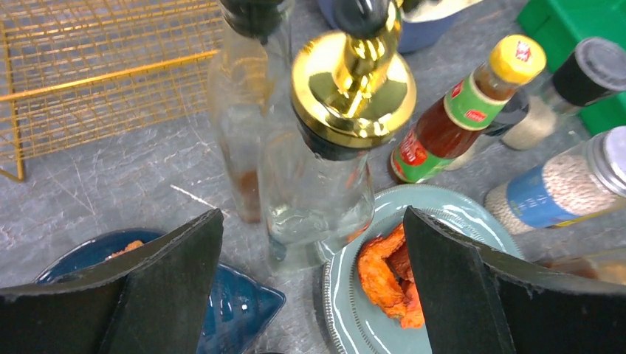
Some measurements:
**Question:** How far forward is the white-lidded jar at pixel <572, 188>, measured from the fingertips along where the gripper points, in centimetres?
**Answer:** 8.3 centimetres.

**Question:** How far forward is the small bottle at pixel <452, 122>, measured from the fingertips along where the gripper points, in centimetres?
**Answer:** 11.8 centimetres.

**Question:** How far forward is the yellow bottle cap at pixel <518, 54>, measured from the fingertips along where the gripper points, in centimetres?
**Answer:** 10.9 centimetres.

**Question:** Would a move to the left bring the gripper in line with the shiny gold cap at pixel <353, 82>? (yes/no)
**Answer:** No.

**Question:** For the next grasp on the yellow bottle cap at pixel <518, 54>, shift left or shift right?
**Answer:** Right.

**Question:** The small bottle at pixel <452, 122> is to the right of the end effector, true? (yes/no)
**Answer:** Yes.

